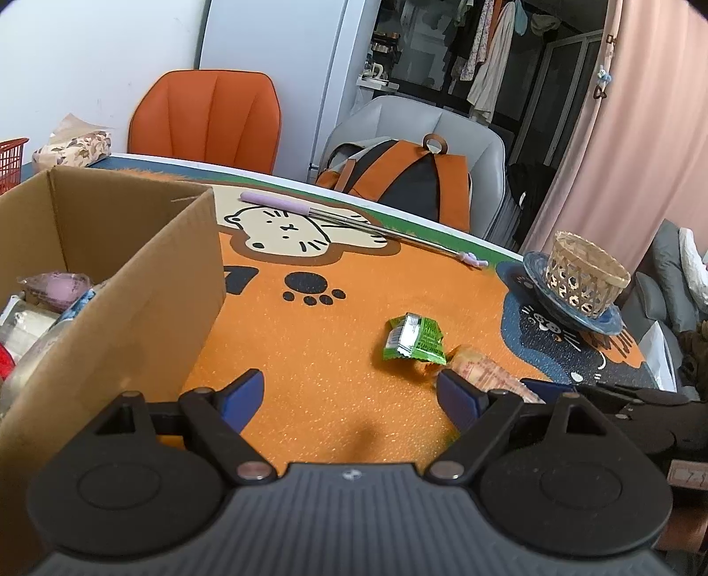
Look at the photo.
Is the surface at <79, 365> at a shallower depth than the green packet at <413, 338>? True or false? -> true
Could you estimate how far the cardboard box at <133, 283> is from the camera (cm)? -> 9.9 cm
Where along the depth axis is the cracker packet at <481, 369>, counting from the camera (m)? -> 0.210 m
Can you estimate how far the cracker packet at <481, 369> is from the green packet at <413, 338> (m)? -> 0.052 m
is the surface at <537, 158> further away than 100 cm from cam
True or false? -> true
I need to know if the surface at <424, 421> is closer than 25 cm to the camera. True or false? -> true
